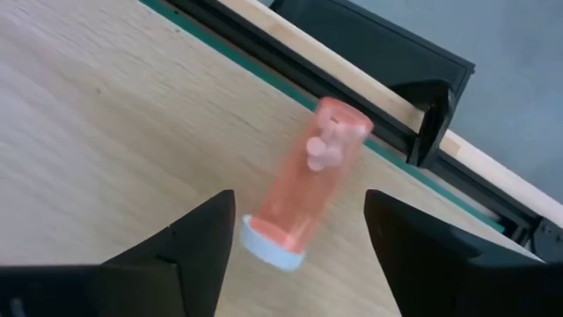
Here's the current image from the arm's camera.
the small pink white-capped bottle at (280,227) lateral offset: left: 0.010 meters
